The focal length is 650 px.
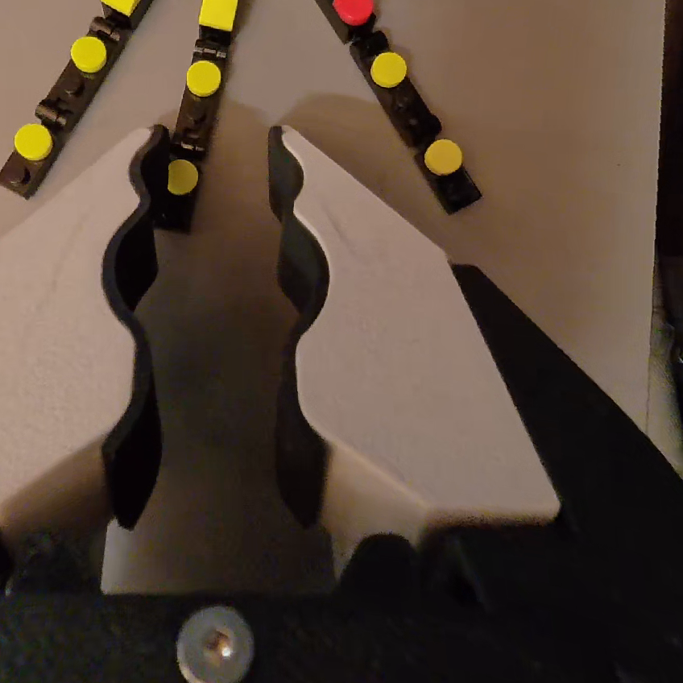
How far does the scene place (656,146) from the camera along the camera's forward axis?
0.167m

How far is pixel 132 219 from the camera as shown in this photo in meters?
0.098

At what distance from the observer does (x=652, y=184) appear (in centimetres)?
16.7

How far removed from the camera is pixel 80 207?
0.325 feet

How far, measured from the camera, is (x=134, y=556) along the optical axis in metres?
0.142

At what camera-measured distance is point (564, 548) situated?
0.071 m

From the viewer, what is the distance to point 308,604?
0.059m

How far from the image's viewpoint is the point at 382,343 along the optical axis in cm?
8.7

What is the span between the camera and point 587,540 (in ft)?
0.237

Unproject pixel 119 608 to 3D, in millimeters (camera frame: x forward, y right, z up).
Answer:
(56, -19, -21)
